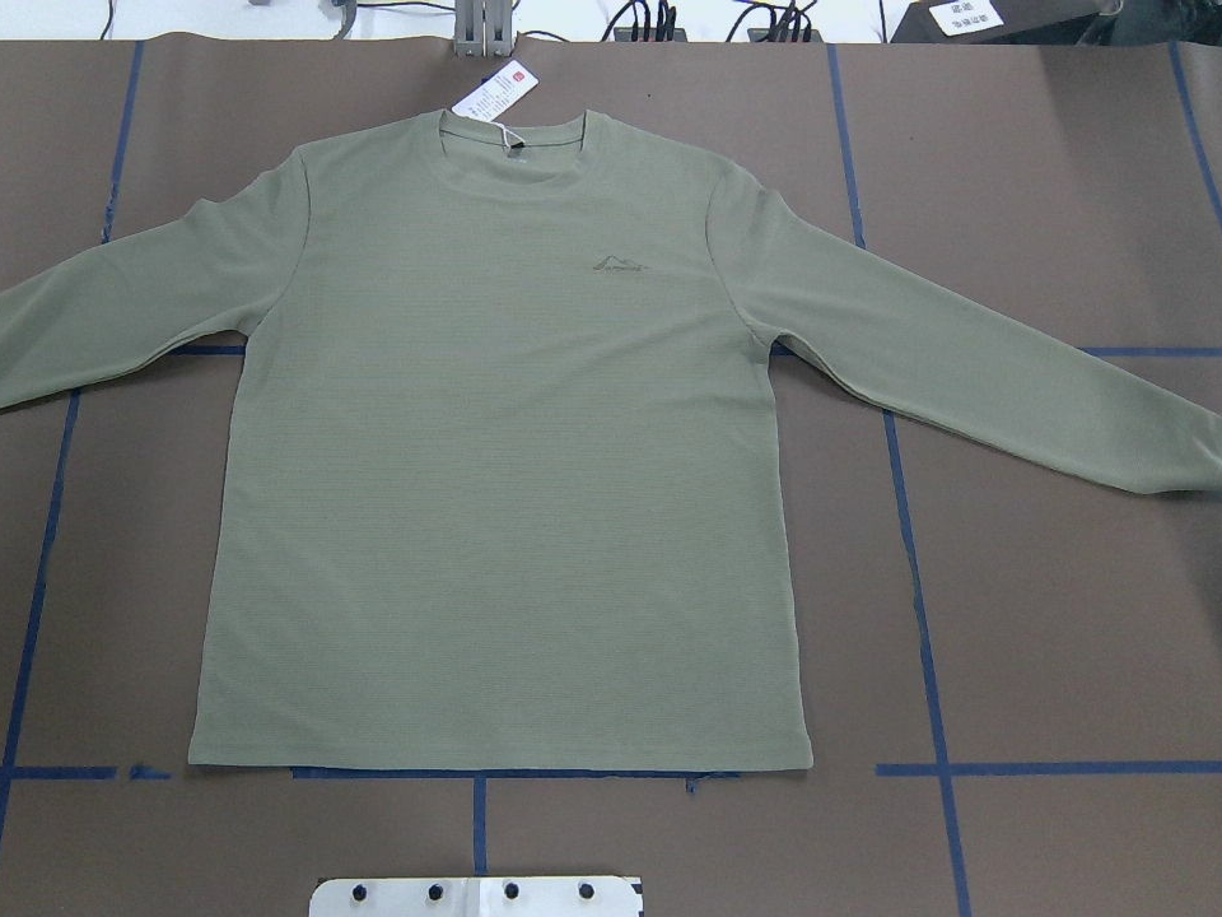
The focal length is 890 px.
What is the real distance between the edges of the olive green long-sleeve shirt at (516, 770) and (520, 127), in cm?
67.2
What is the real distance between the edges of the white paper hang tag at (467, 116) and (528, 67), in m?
0.094
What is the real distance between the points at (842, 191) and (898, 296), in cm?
13.9
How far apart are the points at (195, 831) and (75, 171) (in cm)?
70.0
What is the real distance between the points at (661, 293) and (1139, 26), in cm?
78.7
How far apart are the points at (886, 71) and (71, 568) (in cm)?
102.4
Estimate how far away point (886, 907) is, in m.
0.726
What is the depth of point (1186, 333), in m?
0.916
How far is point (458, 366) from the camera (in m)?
0.887
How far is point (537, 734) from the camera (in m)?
0.764
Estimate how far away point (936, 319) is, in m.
0.913
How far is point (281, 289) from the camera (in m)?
0.912
